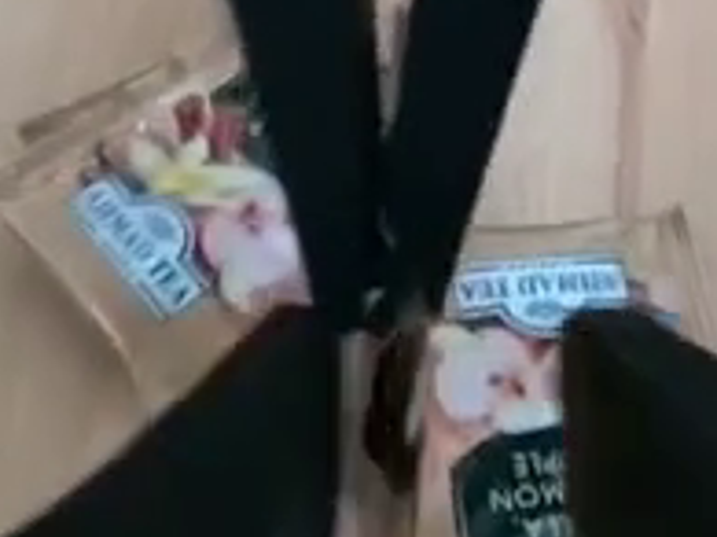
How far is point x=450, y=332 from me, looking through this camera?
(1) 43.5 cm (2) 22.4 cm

2

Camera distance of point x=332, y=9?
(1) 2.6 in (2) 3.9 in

2

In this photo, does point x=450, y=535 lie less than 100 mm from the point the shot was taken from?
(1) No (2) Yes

1

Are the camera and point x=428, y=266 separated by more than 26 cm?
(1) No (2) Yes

1

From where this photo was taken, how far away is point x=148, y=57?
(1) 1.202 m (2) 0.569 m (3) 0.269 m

3

